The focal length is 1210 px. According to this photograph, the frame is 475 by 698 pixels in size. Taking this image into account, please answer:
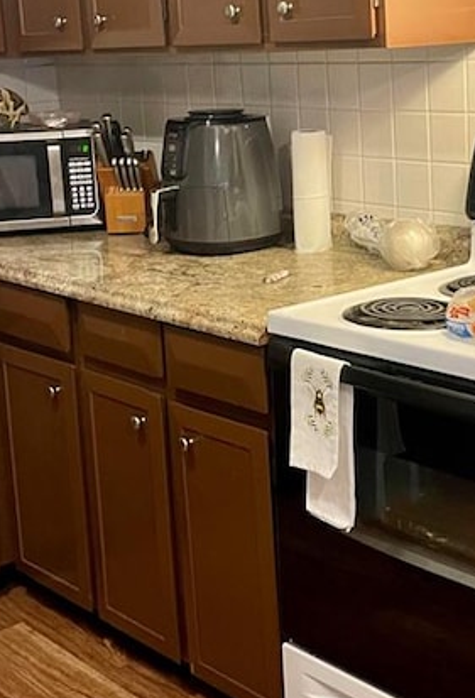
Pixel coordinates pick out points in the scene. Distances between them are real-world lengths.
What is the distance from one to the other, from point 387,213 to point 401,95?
28 centimetres

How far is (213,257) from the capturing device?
2789mm

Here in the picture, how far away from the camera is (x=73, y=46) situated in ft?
10.3

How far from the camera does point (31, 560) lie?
124 inches

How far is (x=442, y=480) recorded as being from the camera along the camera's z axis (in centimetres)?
196

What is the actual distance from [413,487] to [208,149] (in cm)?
106

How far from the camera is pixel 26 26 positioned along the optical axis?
3281mm

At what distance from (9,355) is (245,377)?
925 mm

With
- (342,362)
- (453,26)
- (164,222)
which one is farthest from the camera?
(164,222)

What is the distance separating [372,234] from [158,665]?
3.61ft

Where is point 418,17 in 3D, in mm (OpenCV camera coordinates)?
(360, -659, 2361)

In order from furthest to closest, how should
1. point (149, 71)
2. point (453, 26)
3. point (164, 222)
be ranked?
point (149, 71) → point (164, 222) → point (453, 26)

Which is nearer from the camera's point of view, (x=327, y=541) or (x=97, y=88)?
(x=327, y=541)

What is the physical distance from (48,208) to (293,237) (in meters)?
0.74

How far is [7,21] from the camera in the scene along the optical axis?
331 cm

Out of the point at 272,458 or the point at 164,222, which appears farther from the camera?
the point at 164,222

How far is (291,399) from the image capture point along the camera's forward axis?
2140 mm

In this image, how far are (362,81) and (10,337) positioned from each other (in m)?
1.05

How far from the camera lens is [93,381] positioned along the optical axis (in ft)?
8.91

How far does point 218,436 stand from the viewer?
239 cm

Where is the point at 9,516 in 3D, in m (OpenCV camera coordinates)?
(-0.59, 0.43, 3.17)

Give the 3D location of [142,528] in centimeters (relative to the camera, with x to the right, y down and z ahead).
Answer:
(-21, 39, 268)

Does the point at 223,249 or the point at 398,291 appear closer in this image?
the point at 398,291
